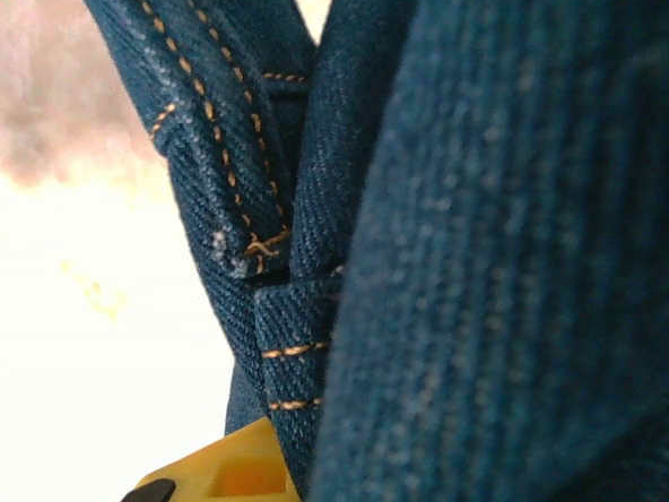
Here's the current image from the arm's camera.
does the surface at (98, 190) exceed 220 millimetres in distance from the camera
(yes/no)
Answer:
yes
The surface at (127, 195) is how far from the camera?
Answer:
That's 361 millimetres.
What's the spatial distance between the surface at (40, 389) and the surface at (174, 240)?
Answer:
Straight line: 165 millimetres.
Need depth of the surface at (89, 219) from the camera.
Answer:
The surface at (89, 219) sits about 365 millimetres away.
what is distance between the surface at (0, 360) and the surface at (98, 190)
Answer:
I'd say 163 millimetres.
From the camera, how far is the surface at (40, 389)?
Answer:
It's roughly 352 millimetres from the lens.
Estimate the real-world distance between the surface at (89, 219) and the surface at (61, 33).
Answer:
approx 178 millimetres
